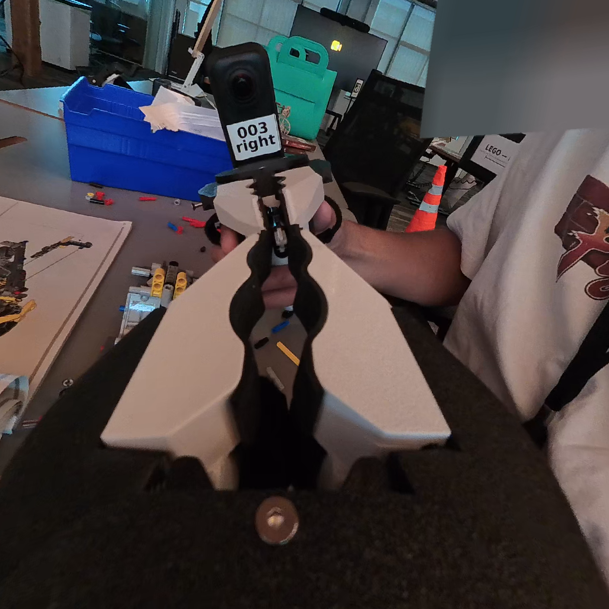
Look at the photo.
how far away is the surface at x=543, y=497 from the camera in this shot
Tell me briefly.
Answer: I'd estimate 6.2 centimeters.
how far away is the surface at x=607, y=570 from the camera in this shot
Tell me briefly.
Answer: I'd estimate 24.6 centimeters.
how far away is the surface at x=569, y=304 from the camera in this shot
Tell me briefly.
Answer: I'd estimate 30.1 centimeters.
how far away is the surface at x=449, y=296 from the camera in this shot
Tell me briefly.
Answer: I'd estimate 45.2 centimeters.
